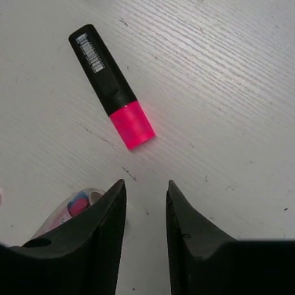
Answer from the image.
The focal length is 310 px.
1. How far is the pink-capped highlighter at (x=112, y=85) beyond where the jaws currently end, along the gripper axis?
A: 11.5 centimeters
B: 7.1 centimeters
A
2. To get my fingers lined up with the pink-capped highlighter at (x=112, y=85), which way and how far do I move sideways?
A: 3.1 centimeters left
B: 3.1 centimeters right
A
